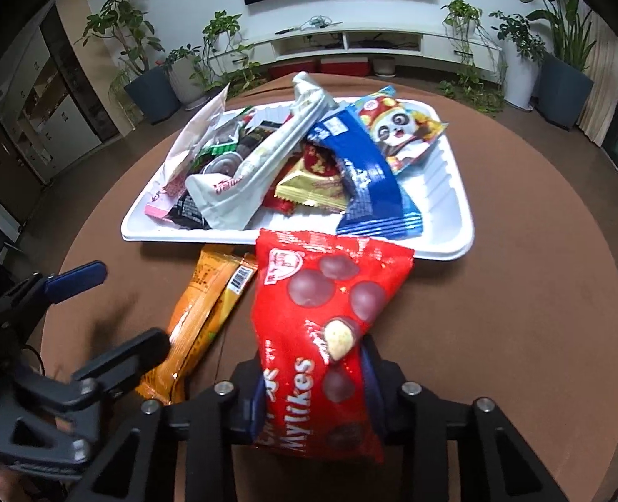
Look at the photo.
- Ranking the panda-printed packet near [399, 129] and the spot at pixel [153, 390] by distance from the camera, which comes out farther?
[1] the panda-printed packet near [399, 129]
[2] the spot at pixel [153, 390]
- 1
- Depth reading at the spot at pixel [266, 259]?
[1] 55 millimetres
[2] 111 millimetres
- 2
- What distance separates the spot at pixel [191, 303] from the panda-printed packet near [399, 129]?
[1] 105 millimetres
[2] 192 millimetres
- 2
